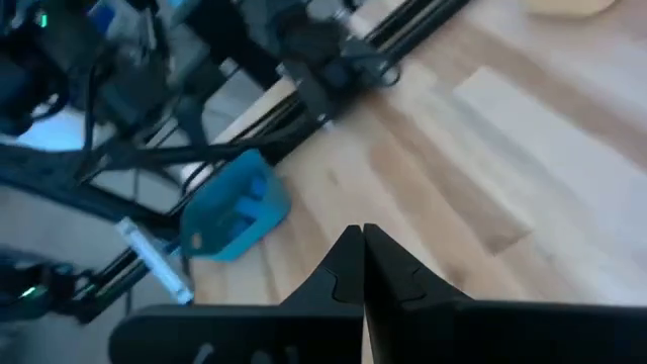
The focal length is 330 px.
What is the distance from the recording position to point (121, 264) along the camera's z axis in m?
0.586

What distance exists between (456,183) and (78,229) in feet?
11.464

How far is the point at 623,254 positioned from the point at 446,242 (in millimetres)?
129

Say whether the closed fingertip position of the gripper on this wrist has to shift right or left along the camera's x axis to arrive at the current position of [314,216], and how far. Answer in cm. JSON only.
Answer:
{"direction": "left", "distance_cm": 2.8}

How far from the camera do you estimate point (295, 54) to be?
400 mm

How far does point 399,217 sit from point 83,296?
0.580m

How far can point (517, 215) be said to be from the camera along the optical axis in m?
0.290

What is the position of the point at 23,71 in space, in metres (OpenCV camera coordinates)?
(-0.264, -0.099, 0.280)

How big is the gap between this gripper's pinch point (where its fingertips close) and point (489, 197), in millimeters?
247

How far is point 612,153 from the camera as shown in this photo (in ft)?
0.888

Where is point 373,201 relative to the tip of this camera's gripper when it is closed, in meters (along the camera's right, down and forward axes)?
(0.042, 0.000, 0.272)

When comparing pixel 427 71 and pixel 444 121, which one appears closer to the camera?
pixel 444 121

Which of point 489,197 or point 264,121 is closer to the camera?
point 489,197

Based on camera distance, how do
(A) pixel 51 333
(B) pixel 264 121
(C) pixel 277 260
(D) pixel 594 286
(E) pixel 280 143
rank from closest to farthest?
1. (D) pixel 594 286
2. (C) pixel 277 260
3. (E) pixel 280 143
4. (B) pixel 264 121
5. (A) pixel 51 333

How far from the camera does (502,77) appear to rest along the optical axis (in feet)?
1.175

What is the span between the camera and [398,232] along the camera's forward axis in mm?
346

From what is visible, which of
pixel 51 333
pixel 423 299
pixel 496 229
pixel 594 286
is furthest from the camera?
pixel 51 333

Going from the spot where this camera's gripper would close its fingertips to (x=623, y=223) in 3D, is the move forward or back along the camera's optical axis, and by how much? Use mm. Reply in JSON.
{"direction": "forward", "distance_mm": 137}

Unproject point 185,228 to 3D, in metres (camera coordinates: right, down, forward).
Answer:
(-0.206, 0.061, 0.468)

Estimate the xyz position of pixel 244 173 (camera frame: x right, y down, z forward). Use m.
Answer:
(-0.122, -0.017, 0.474)

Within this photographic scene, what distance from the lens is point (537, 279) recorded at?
26.1cm

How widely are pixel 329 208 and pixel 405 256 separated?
0.332m

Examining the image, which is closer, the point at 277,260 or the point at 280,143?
the point at 277,260

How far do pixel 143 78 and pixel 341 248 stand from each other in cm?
31.4

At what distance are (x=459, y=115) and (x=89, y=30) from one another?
37.9cm

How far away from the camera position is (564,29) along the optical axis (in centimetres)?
34.2

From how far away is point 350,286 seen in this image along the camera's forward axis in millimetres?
65
